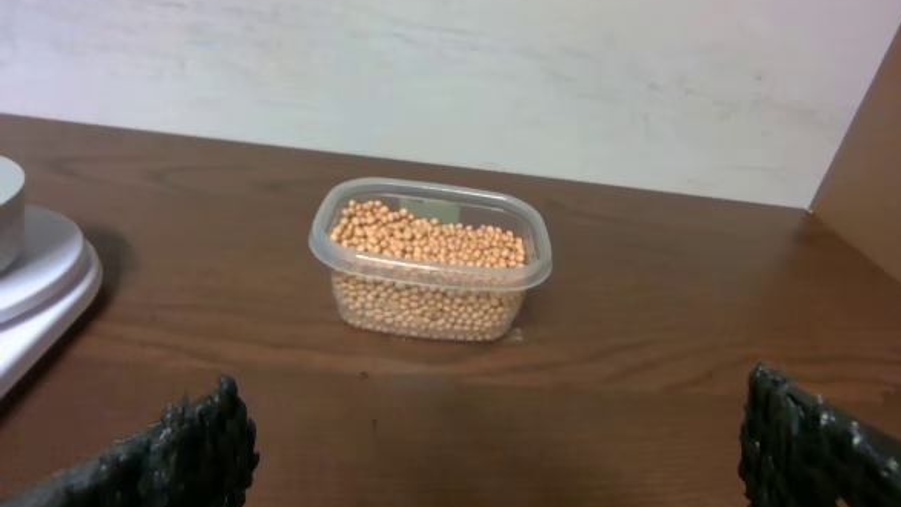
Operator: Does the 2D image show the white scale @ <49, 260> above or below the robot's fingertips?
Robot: above
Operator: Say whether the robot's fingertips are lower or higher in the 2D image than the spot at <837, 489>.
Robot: higher
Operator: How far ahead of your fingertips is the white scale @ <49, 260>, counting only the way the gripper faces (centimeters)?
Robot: 19.7 cm
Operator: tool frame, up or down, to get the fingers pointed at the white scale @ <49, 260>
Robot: down
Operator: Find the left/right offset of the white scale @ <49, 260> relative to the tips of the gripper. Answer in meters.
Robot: 0.267 m left
